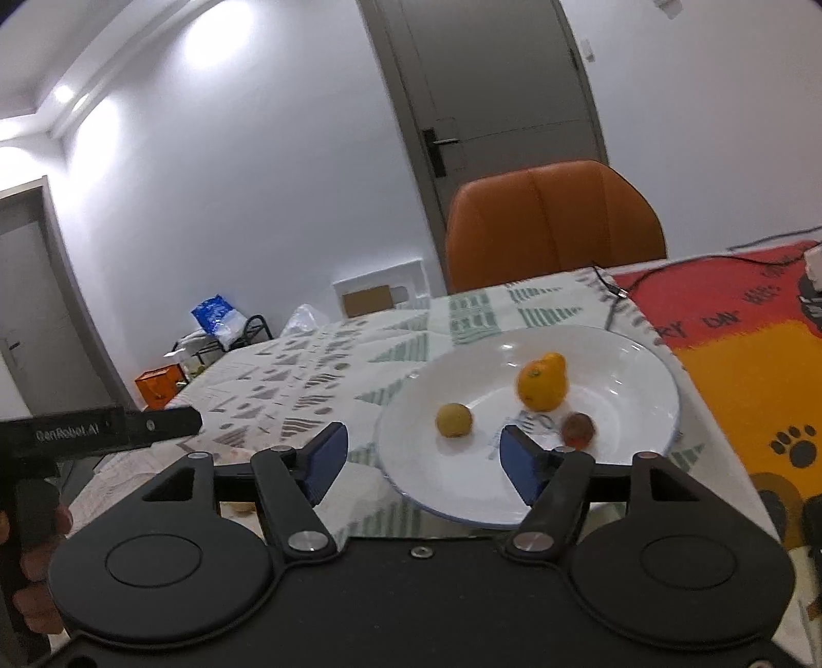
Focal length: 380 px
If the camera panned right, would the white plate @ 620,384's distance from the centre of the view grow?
no
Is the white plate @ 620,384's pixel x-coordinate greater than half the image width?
yes
